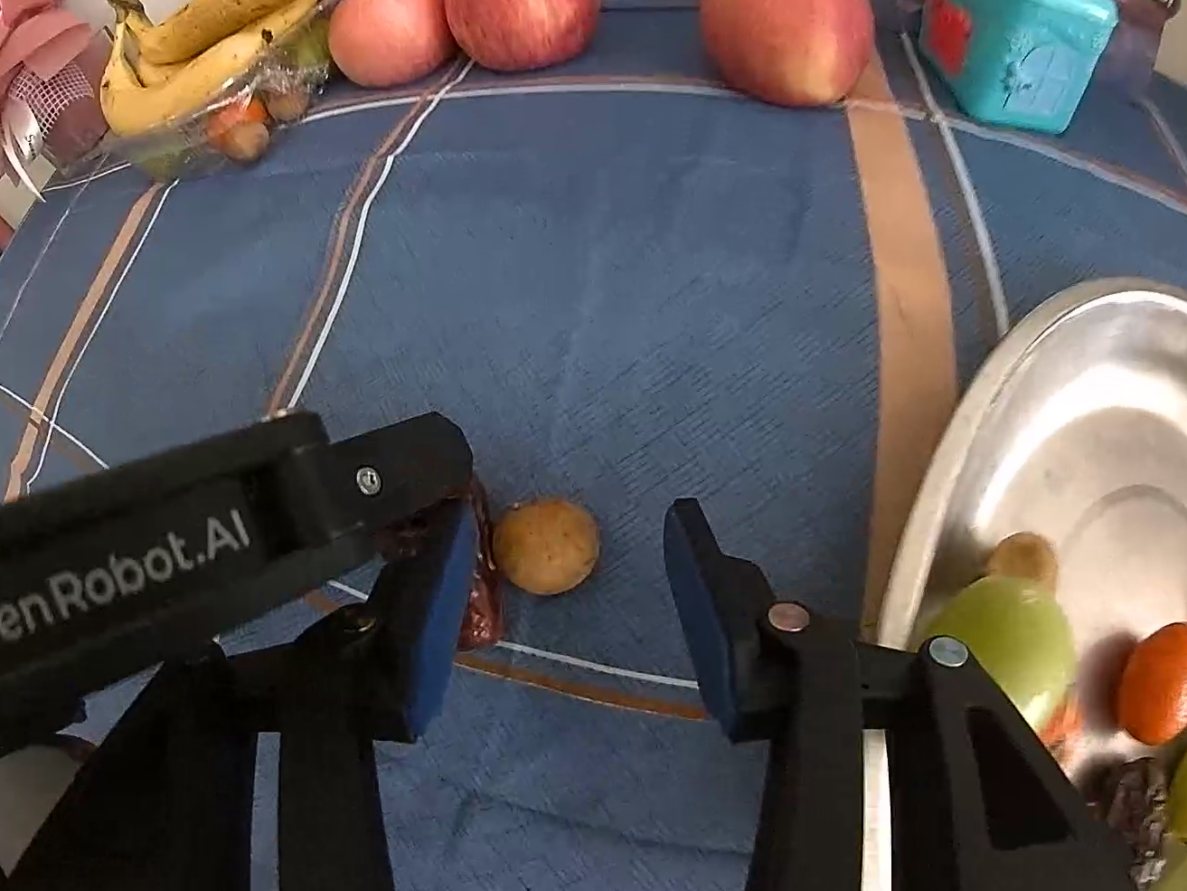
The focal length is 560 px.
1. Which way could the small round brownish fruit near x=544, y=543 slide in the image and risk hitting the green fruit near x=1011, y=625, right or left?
right
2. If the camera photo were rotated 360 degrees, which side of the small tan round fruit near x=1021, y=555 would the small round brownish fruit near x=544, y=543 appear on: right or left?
left
